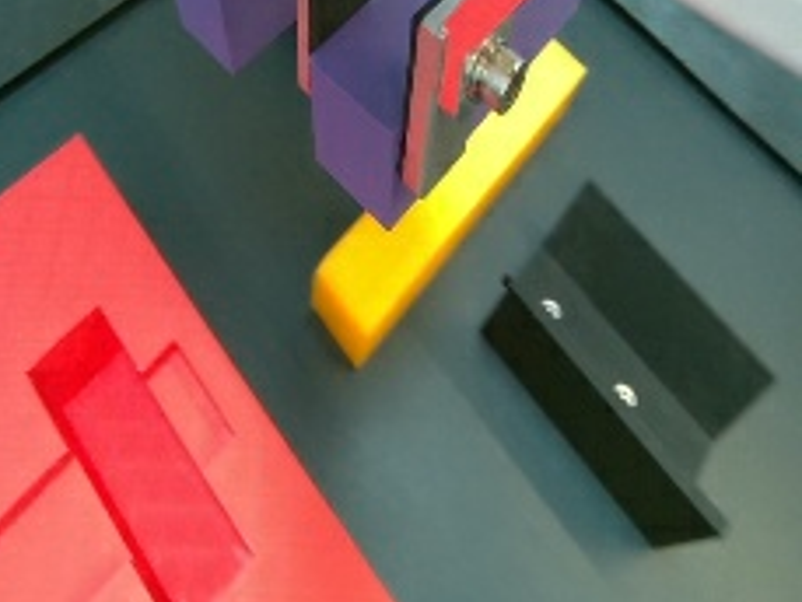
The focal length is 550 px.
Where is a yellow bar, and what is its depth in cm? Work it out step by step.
Location: (372, 274)
Edge pixels: (330, 327), (558, 43)
Apparent size = sqrt((558 - 330)^2 + (327 - 43)^2) = 364 px
True size: about 19.9 cm
Distance from the camera = focal length * true size / apparent size = 550 * 19.9 / 364 = 30.1 cm
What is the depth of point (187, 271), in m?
0.304
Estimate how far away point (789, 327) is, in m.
0.333
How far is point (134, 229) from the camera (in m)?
0.251
